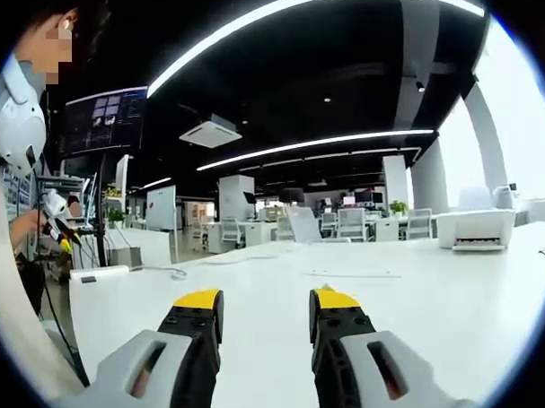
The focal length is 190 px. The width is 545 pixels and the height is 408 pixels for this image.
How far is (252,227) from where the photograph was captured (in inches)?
151.30

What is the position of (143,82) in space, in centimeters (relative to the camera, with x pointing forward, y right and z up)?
(179.2, -181.4, 173.8)

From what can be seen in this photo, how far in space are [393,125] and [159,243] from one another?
4.662 metres

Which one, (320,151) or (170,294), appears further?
(320,151)

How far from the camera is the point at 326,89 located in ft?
7.961

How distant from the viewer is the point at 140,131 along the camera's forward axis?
27.96 inches

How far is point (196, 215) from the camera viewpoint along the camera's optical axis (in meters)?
4.918

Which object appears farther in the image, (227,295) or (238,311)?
(227,295)

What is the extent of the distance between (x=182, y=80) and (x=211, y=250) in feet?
12.224

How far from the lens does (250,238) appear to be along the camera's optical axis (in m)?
3.853

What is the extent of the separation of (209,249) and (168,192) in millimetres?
2420

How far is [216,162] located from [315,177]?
277.4 centimetres

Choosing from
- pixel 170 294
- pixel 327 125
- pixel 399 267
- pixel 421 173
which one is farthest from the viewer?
pixel 421 173

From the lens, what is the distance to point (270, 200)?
5416 mm

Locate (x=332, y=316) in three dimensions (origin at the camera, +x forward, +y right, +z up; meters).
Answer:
(0.074, 0.029, -0.053)

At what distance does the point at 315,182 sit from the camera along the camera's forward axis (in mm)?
5261

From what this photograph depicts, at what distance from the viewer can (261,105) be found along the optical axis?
2.868 m

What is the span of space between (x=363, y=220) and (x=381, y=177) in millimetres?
3289

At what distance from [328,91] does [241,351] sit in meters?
3.133

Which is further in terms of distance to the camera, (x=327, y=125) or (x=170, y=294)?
(x=327, y=125)

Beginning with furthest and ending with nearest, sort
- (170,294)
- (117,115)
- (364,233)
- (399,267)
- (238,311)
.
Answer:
1. (364,233)
2. (117,115)
3. (399,267)
4. (170,294)
5. (238,311)

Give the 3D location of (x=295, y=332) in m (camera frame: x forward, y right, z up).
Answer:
(0.237, 0.037, -0.194)

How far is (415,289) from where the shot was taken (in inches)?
11.84
